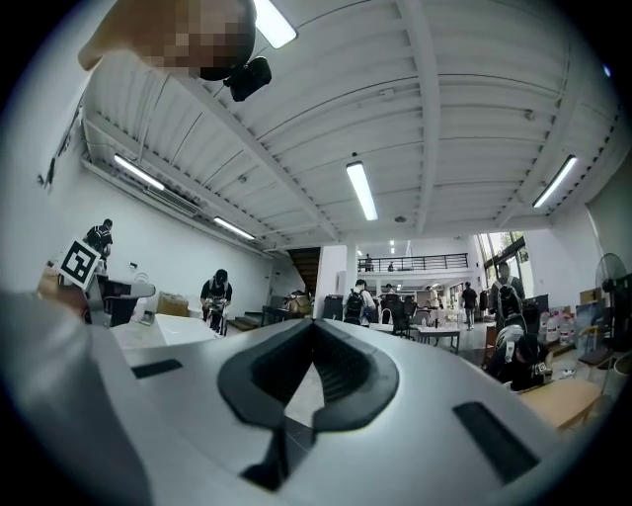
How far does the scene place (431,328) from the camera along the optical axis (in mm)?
2041

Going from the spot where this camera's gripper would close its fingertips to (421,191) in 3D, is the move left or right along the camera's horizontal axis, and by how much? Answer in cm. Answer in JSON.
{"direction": "right", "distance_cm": 162.1}

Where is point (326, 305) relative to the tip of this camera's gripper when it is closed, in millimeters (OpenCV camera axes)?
(274, 1346, 3331)

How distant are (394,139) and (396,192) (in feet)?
3.009

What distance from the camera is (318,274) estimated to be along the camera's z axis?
3801mm

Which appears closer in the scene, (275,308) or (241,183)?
(241,183)

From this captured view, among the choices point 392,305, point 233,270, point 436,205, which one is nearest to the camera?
point 436,205

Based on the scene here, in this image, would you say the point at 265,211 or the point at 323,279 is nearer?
the point at 265,211

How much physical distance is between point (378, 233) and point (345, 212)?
100.8 centimetres

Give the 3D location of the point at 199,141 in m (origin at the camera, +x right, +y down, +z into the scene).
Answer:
(-1.584, -1.457, 1.474)

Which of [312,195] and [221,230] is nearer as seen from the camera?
[312,195]

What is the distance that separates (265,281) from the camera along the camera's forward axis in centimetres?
540.6

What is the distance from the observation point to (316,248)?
4591 mm

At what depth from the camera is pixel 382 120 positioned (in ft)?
3.747

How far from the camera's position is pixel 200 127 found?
128.4cm

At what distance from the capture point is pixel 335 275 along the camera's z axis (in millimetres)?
4443

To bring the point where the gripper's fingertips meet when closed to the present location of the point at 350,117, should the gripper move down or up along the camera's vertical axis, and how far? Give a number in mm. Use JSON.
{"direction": "up", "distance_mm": 1359}

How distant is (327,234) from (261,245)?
94.49 inches

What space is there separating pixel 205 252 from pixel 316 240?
125.62 inches

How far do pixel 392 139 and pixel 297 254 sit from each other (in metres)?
4.048

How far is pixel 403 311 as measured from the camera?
2890 mm

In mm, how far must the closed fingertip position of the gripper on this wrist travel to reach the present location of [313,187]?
2398

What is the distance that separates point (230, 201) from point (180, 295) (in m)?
2.716

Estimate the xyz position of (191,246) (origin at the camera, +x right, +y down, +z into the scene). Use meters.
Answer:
(-3.359, -0.033, 3.343)

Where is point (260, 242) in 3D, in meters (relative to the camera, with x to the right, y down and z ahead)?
(-1.803, -0.171, 4.700)

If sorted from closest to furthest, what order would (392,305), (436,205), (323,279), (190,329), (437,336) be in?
(190,329), (437,336), (436,205), (392,305), (323,279)

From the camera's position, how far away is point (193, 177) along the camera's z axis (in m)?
2.126
